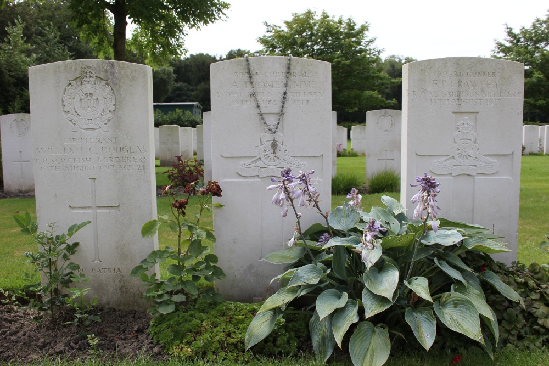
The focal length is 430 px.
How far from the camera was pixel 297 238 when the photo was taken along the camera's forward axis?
3.36 meters

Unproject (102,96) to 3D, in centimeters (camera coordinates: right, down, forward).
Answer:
(-144, -73, 363)

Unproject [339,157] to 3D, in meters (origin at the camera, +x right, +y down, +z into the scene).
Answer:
(3.02, -1.17, 20.09)

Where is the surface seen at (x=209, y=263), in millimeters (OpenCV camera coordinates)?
(-525, 647, 3502)

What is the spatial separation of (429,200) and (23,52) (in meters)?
26.1

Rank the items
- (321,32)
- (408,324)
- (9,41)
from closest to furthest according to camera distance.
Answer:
1. (408,324)
2. (9,41)
3. (321,32)

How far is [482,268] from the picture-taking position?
3326mm

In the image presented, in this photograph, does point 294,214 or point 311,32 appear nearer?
point 294,214

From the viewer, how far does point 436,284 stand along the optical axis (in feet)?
10.1

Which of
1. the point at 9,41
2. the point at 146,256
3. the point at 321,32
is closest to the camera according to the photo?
the point at 146,256

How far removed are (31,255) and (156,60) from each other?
1302 centimetres

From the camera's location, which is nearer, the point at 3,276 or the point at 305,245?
the point at 305,245

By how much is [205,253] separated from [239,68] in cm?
158

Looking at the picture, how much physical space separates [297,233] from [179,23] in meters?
11.7

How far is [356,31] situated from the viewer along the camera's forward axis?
2891 centimetres

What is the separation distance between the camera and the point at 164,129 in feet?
49.6

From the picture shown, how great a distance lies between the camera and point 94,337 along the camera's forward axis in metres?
3.20

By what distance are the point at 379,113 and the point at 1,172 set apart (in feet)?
31.1

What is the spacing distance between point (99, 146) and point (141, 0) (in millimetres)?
8413

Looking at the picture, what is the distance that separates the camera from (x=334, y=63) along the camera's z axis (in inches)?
1056

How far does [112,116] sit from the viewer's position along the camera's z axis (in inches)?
143

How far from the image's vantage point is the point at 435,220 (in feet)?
9.05

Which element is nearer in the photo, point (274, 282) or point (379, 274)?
point (379, 274)
